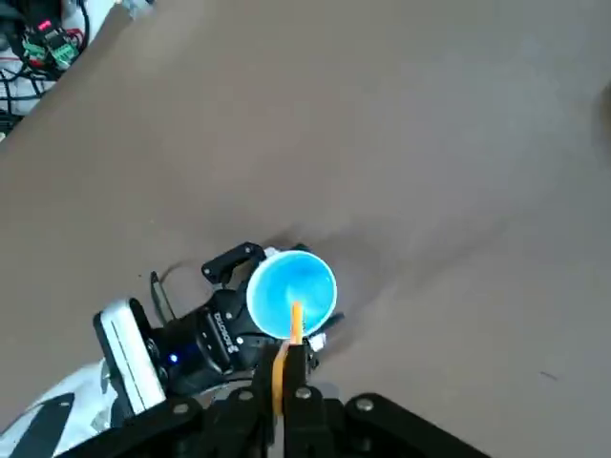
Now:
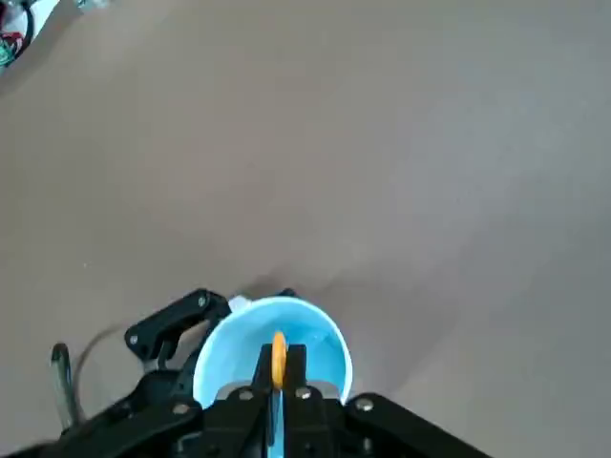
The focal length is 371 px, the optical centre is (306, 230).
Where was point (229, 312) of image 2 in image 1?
[265, 257]
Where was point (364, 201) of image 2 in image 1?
[353, 179]
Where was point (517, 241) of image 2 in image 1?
[452, 209]
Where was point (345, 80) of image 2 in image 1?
[341, 86]
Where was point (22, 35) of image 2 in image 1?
[81, 31]
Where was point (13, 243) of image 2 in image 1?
[104, 204]
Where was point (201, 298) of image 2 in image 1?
[247, 247]
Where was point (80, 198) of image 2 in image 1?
[149, 172]
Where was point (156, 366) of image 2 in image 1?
[220, 287]
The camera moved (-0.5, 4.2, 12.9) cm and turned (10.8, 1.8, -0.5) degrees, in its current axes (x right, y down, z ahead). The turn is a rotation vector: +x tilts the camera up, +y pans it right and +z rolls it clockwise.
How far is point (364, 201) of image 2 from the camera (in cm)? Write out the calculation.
Match in image 1: (353, 179)
Lens distortion: small
With the camera's turn undone = (353, 179) rotated by (-10.8, -1.8, 0.5) degrees = (341, 250)
Disparity in y = 250 - 201 = 49 px
Pixels from centre = 250 - 230 = 20 px
Depth = (focal length · move down - pixels from centre · move ahead) / disparity = (371 · 4.2 - 20 · 12.9) / 49 = (1558.2 - 258) / 49 = 1300.2 / 49 = 26.5 cm
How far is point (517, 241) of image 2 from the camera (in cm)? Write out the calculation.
Match in image 1: (452, 209)
Lens distortion: small
With the camera's turn undone = (452, 209) rotated by (-10.8, -1.8, 0.5) degrees = (440, 280)
Disparity in x = 440 - 517 = -77 px
Pixels from centre = 440 - 306 = 134 px
Depth = (focal length · move right - pixels from centre · move ahead) / disparity = (371 · (-0.5) - 134 · 12.9) / (-77) = (-185.5 - 1728.6) / (-77) = -1914.1 / (-77) = 24.9 cm
